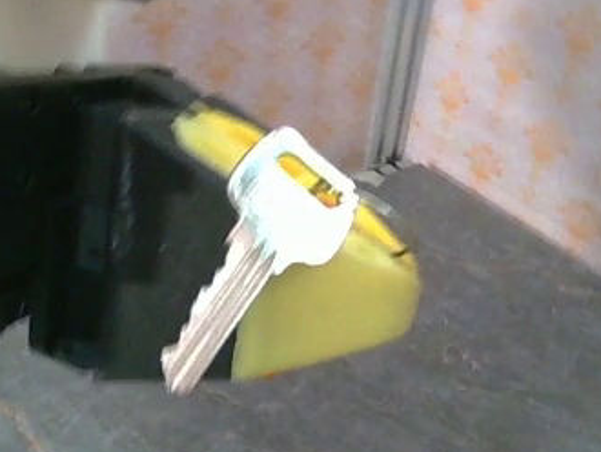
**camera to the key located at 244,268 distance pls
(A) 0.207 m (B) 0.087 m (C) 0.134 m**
C

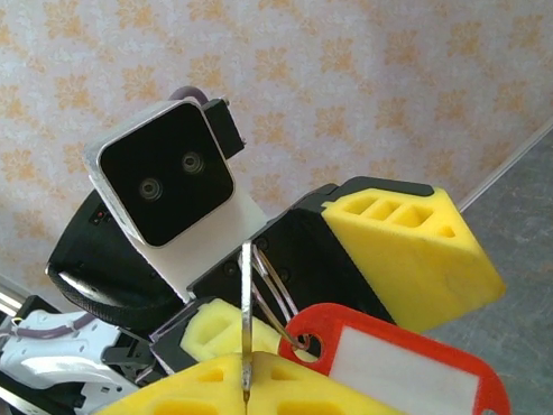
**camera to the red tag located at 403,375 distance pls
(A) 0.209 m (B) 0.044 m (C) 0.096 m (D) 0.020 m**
C

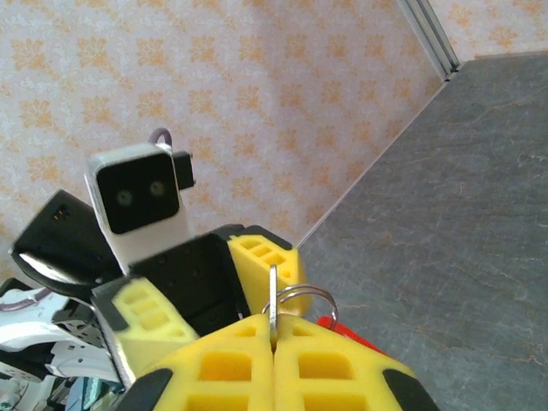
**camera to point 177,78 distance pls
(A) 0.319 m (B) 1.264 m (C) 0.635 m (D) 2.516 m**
C

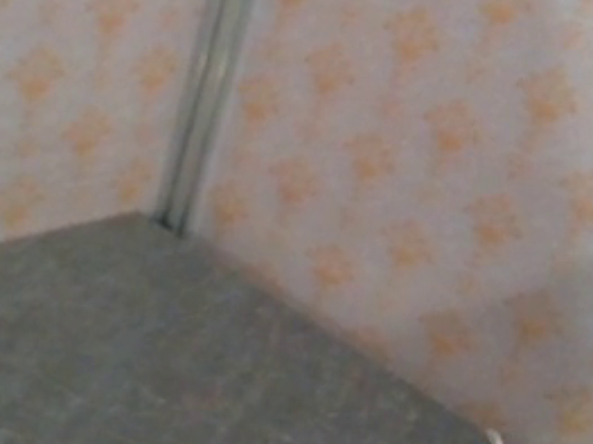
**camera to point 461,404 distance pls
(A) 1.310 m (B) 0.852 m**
B

